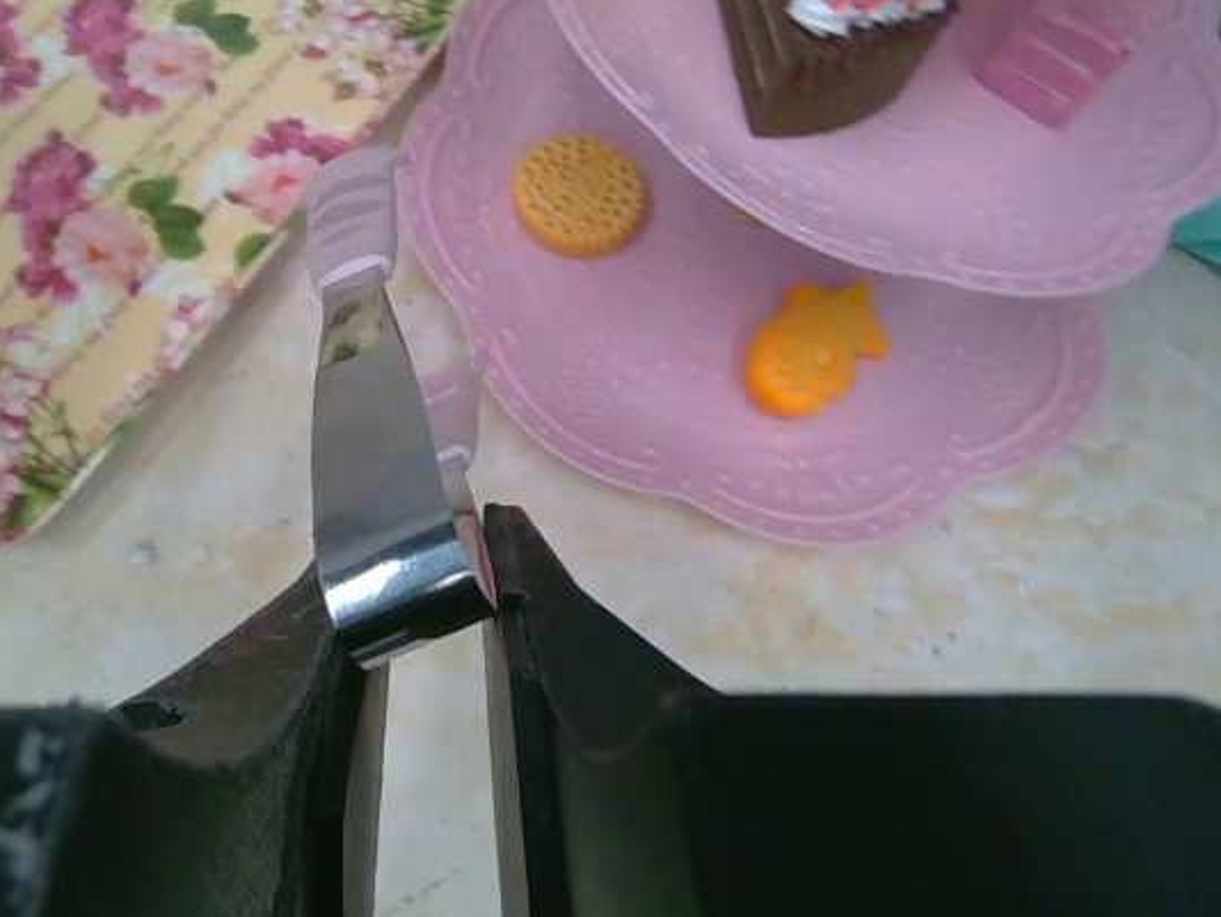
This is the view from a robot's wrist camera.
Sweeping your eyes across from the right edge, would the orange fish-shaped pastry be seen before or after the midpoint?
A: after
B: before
B
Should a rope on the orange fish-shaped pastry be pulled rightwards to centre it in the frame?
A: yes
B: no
B
